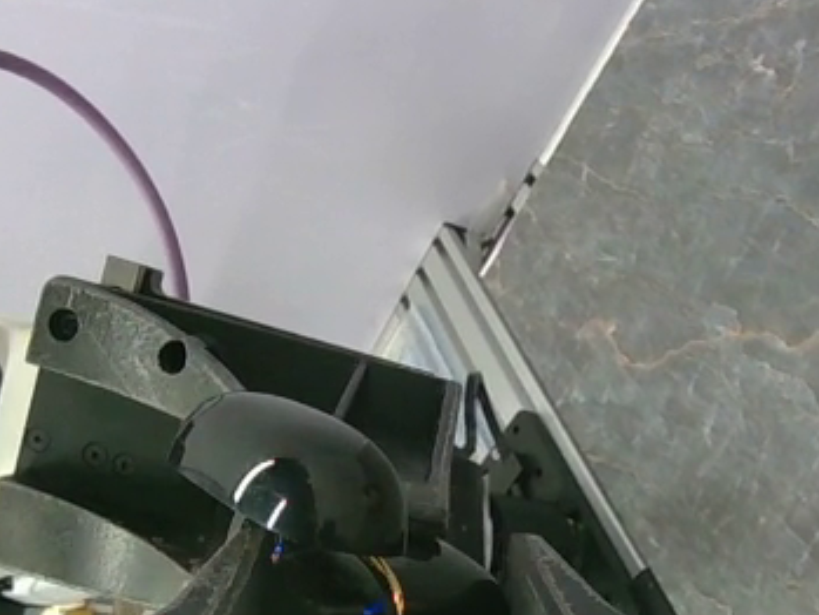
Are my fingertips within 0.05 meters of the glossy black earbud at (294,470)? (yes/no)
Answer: Yes
